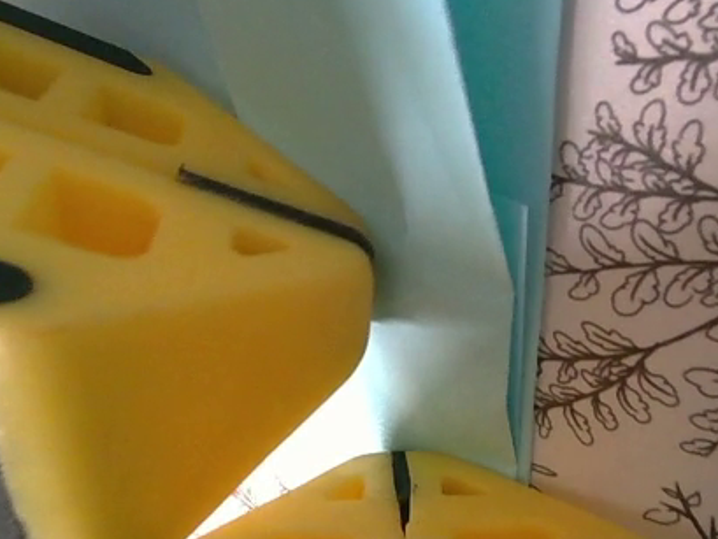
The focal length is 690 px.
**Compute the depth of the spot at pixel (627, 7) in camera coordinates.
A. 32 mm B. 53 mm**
B

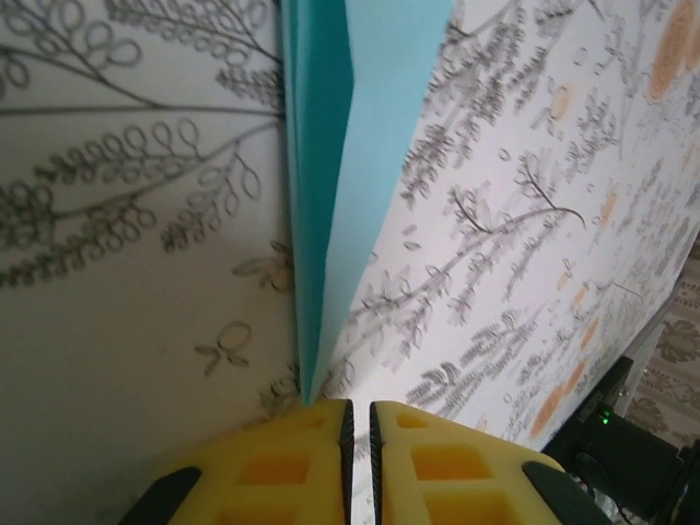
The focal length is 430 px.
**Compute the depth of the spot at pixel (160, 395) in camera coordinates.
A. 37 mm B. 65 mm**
B

